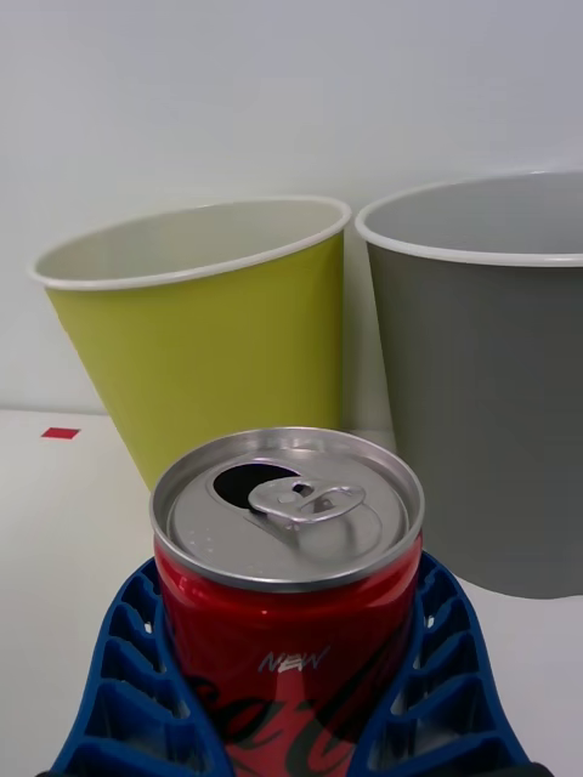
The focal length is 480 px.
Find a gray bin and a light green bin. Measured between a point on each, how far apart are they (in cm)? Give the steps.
Gray bin: pixel (486, 401), depth ≈ 23.0 cm
Light green bin: pixel (205, 339), depth ≈ 25.3 cm
Difference in the image plane ≈ 14.3 cm
Depth difference = 25.3 − 23.0 = 2.3 cm
Straight-line distance = √(difference in the image plane² + depth difference²) = √(14.3² + 2.3²) = 14.5 cm
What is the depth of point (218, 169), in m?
0.392
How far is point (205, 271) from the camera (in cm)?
23.0
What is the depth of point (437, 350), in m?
0.232
